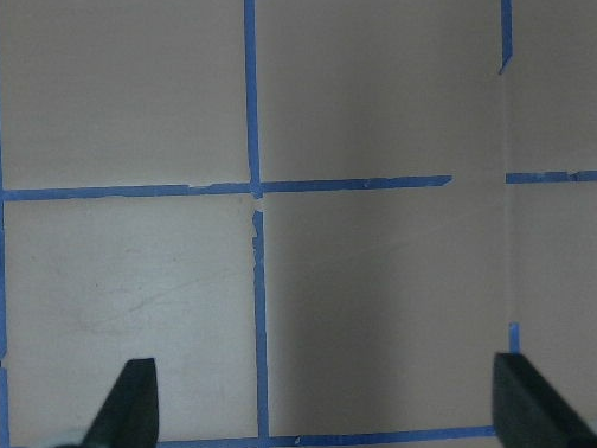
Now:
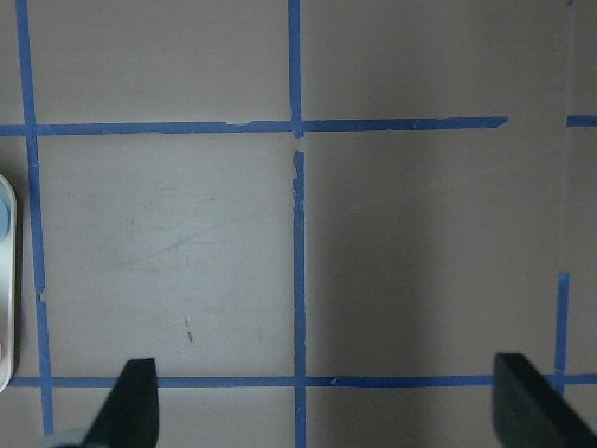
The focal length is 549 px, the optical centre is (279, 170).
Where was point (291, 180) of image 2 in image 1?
[251, 239]
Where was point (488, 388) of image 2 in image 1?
[449, 441]
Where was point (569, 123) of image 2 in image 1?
[508, 181]
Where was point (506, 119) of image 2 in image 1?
[450, 177]
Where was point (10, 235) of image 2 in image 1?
out of view
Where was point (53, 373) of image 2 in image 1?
[12, 443]
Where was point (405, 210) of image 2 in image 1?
[361, 266]
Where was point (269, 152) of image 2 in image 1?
[229, 212]
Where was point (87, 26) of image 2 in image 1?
[55, 97]
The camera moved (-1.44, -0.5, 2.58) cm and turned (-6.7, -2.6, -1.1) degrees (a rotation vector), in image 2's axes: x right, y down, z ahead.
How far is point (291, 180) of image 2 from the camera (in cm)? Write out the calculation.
Match in image 1: (251, 239)
Lens distortion: small
With the camera's turn undone = (251, 239) rotated by (6.7, 2.6, 1.1) degrees = (275, 174)
Disparity in x = 275 - 291 = -16 px
Pixels from centre = 275 - 279 = -4 px
Depth = (focal length × move right - pixels from centre × move ahead) / disparity = (549 × (-1.44) - (-4) × 2.58) / (-16) = (-790.56 - (-10.32)) / (-16) = -780.24 / (-16) = 48.8 cm
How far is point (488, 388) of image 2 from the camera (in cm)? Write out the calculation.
Match in image 1: (449, 441)
Lens distortion: small
With the camera's turn undone = (449, 441) rotated by (6.7, 2.6, 1.1) degrees = (463, 372)
Disparity in x = 463 - 488 = -25 px
Pixels from centre = 463 - 279 = 184 px
Depth = (focal length × move right - pixels from centre × move ahead) / disparity = (549 × (-1.44) - 184 × 2.58) / (-25) = (-790.56 - 474.72) / (-25) = -1265.28 / (-25) = 50.6 cm
